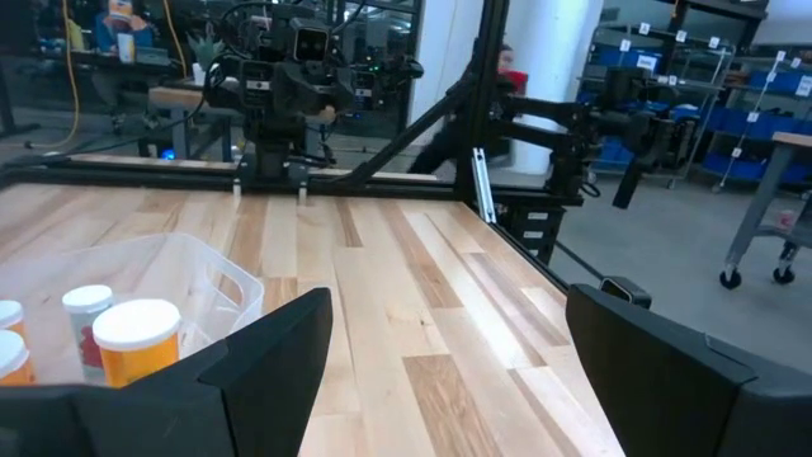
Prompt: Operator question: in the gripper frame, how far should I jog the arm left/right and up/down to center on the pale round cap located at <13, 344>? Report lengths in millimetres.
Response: Aligning the claw with the pale round cap located at <13, 344> in the gripper frame takes 219 millimetres left and 73 millimetres down.

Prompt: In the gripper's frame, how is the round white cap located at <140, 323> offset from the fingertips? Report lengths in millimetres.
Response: It's 174 millimetres left, 80 millimetres down and 116 millimetres forward.

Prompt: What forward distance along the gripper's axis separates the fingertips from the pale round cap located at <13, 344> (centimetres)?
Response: Roughly 8.4 centimetres.

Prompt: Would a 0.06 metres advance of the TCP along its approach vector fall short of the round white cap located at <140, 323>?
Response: yes

